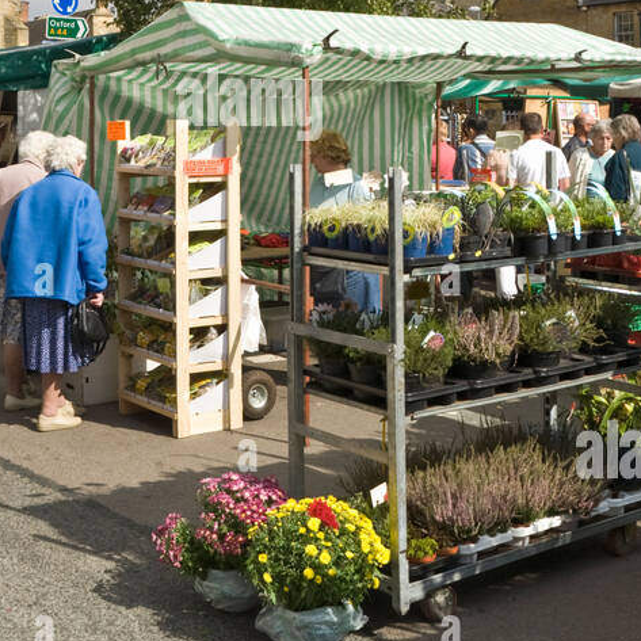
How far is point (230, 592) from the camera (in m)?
4.469
